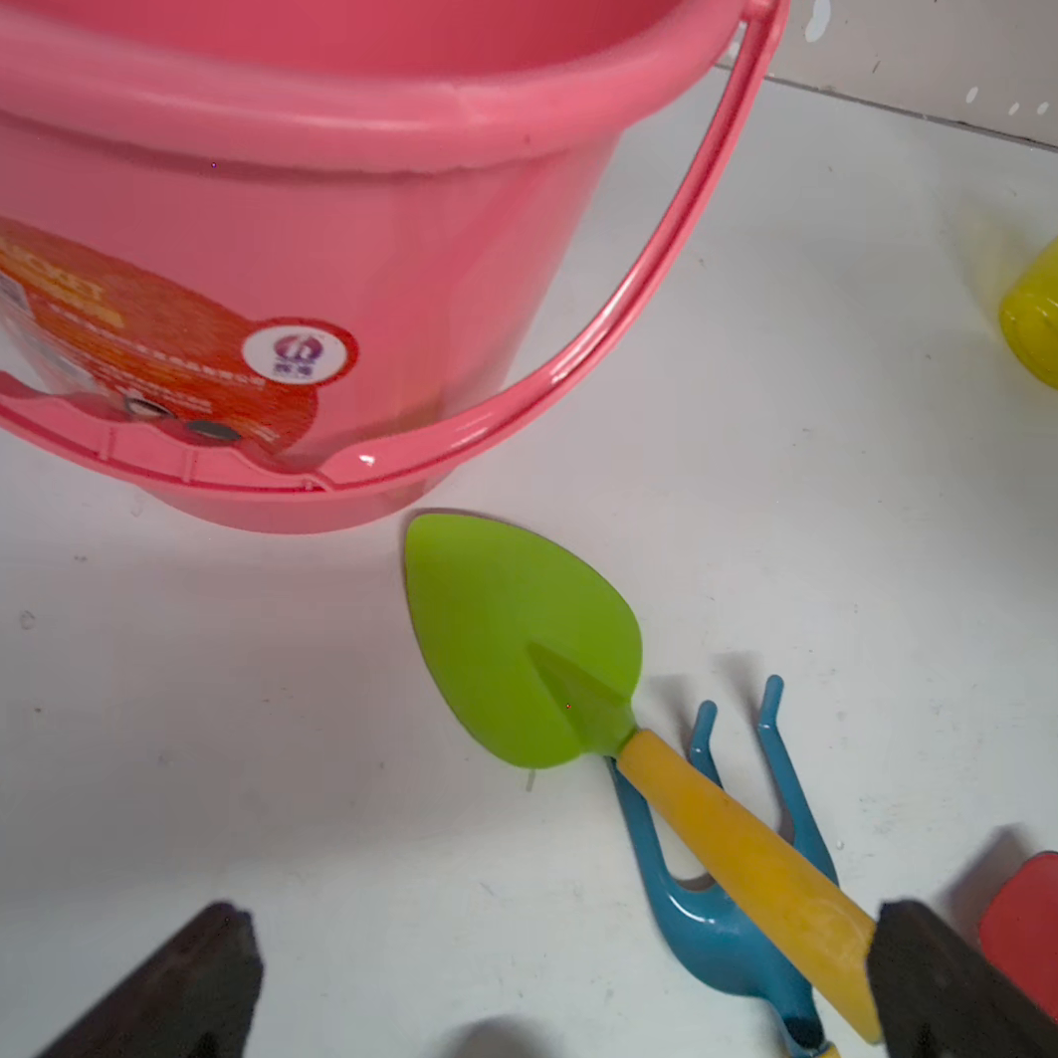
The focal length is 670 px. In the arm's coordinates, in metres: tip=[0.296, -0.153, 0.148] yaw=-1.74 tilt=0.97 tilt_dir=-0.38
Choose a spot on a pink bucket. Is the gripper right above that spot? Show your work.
Pink bucket: pixel (251, 182)
Going straight down, the gripper lands at: (437, 918)
Error right in the image ≈ -0.058 m
Error up in the image ≈ 0.095 m
Image right, in the arm's axes = (cos(yaw), sin(yaw)) = (cos(-1.74), sin(-1.74)) = (-0.168, -0.986)
Image up, in the arm's axes = (-sin(yaw), cos(yaw)) = (0.986, -0.168)
Move = error right × image right + error up × image up = -0.058 × (-0.168, -0.986) + 0.095 × (0.986, -0.168) = (0.103, 0.041) m
Target = tip + move = (0.296, -0.153) + (0.103, 0.041) = (0.399, -0.112) m
Length of the move = √(0.103² + 0.041²) = 0.111 m
Lined up (within 0.02 m)? 0.111 ≥ 0.02, so no
